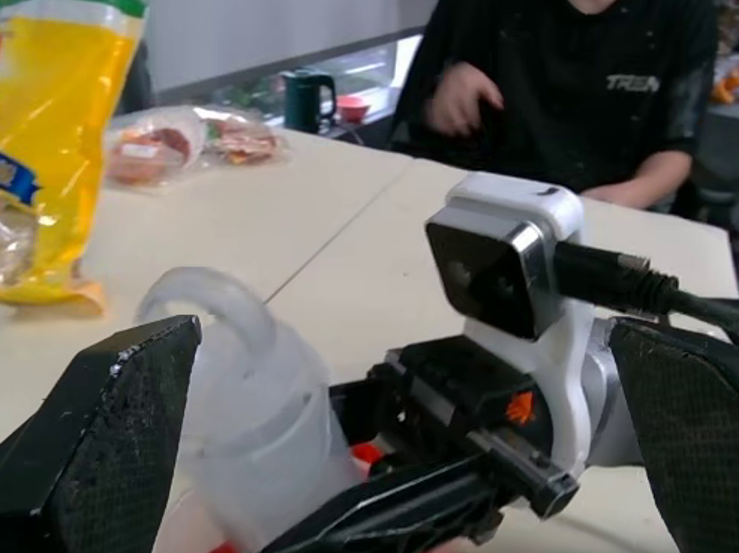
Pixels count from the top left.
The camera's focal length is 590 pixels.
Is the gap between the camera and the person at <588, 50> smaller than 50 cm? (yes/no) no
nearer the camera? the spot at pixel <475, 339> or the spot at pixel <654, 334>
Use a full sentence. Of the spot at pixel <475, 339> and the spot at pixel <654, 334>, the shallower in depth is the spot at pixel <654, 334>.
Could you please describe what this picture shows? A robot gripper's view of a pale tabletop, with another robotic gripper carrying a small camera next to a translucent white container with a curved handle, a yellow bag to the left, and a person in a black shirt in the background.
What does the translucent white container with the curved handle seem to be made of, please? It looks like plastic.
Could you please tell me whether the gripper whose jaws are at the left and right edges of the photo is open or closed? It is open.
